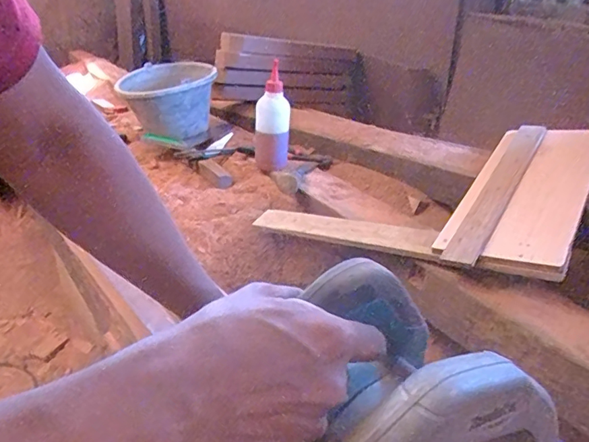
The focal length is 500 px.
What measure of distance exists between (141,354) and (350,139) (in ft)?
3.38

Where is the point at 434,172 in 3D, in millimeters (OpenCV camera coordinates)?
(276, -95, 986)

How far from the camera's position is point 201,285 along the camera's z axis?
43.5 cm

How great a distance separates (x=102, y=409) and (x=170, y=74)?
149.0cm

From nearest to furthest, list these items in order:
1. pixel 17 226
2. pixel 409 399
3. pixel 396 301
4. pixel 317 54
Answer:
pixel 409 399
pixel 396 301
pixel 317 54
pixel 17 226

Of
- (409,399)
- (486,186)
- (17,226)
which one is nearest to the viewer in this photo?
(409,399)

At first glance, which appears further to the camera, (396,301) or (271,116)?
(271,116)

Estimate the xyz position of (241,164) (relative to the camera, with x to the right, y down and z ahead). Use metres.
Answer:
(-0.126, -0.134, 1.185)

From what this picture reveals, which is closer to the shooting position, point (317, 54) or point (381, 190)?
point (381, 190)

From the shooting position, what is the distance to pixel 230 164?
3.869 ft

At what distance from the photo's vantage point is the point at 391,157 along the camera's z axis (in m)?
1.10

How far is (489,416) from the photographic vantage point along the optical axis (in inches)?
10.04

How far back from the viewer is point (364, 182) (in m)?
1.13

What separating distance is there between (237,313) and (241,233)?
0.68 metres

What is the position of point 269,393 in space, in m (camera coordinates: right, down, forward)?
(-0.012, 0.082, 0.237)

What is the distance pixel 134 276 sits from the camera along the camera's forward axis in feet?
1.40

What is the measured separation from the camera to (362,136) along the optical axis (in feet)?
3.89

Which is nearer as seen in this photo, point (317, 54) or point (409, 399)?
point (409, 399)

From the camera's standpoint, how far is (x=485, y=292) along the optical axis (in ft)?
2.17

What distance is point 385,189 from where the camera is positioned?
42.58 inches

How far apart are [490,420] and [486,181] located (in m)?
0.66

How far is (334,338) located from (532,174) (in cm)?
90.8

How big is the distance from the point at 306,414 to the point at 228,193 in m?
0.86
